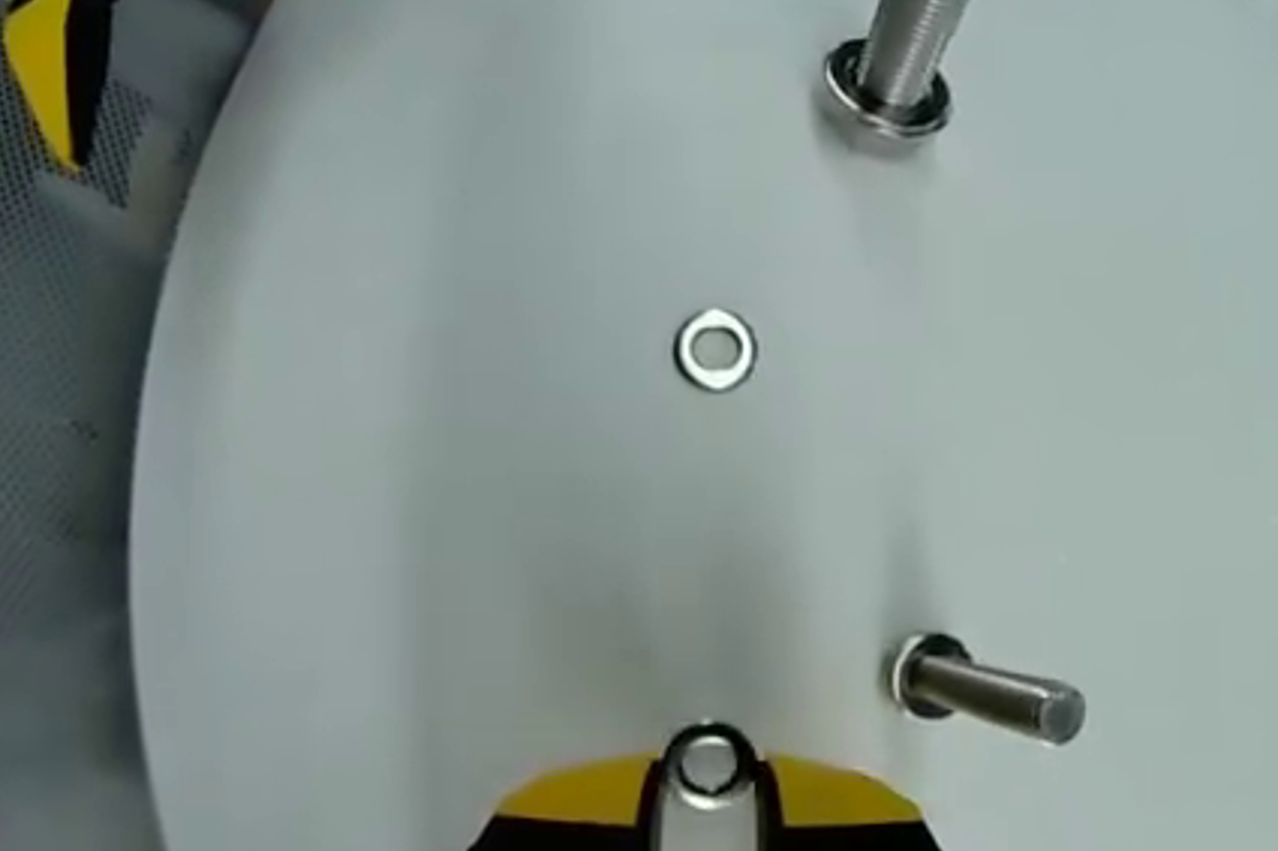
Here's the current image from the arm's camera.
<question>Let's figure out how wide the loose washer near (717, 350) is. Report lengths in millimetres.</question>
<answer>19 millimetres.</answer>
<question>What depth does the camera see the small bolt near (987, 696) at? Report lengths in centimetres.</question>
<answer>9.4 centimetres.</answer>
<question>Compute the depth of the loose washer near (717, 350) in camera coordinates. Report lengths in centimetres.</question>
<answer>14.5 centimetres.</answer>
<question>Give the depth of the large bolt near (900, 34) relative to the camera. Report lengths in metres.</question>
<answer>0.117 metres.</answer>
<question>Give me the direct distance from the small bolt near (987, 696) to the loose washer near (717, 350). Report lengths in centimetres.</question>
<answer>9.4 centimetres.</answer>
